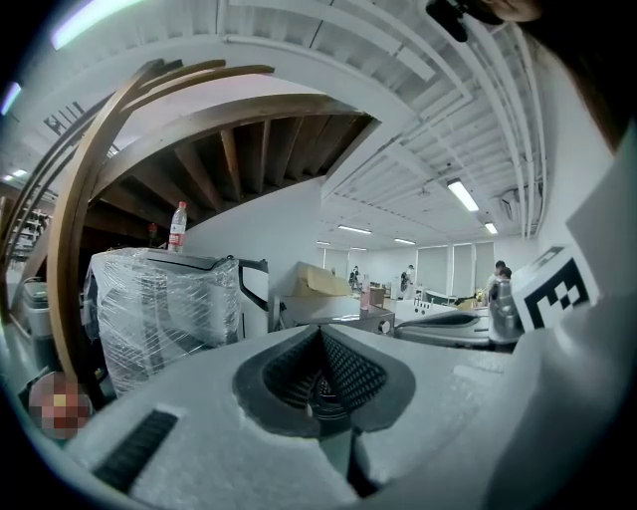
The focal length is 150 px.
estimated depth of the spot at pixel (262, 183) (centimetres): 157
the spot at pixel (208, 181) → the spot at pixel (400, 285) length (centimetres): 690
depth at the spot at pixel (357, 216) (centimetres): 409
